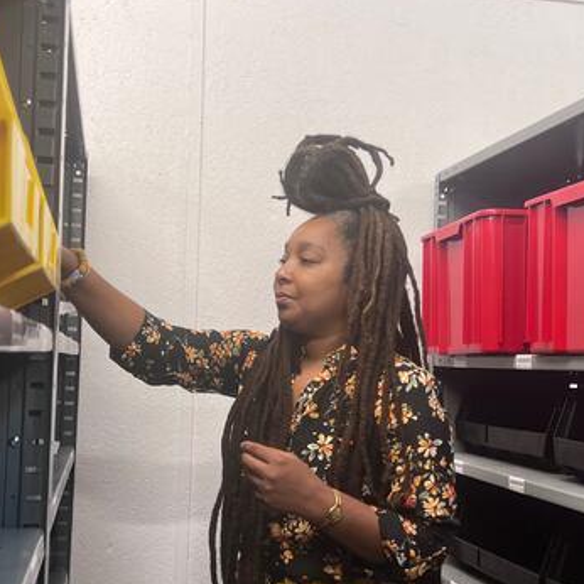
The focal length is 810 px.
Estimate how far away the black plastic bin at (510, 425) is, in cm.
221.7
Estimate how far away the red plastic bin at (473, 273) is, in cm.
198.7
